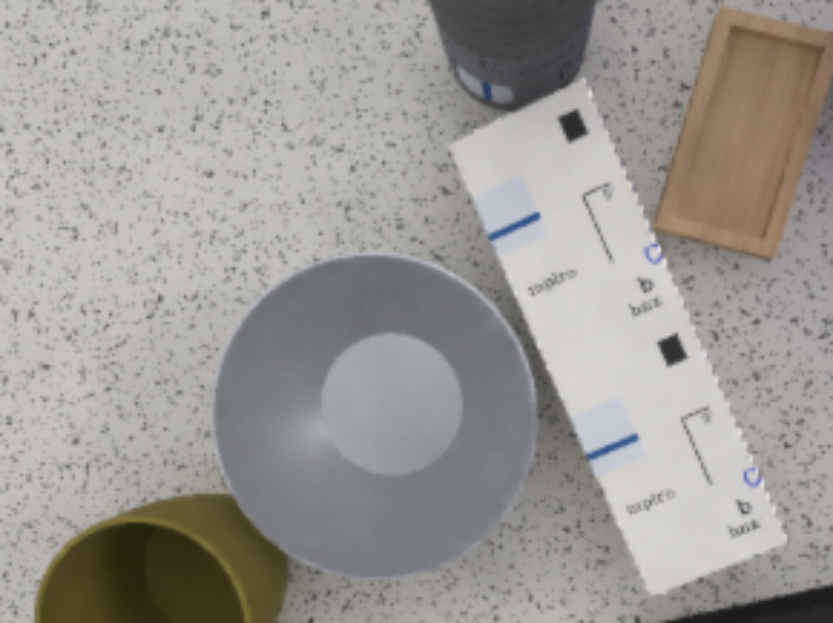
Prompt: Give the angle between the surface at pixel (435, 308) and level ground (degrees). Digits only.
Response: 53

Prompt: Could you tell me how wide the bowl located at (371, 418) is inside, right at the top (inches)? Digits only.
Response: 4.8

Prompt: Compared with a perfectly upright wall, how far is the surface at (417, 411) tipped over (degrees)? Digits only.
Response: 90

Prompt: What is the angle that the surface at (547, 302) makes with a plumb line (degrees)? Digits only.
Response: 90

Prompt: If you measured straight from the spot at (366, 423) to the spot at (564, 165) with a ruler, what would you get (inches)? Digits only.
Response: 5.6

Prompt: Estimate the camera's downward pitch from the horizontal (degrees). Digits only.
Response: 83

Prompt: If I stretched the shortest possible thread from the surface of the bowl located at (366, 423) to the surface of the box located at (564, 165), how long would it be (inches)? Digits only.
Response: 0.2

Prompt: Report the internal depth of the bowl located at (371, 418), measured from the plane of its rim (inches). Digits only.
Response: 2.1

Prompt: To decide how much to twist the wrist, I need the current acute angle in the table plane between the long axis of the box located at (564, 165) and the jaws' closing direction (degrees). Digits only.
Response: 65

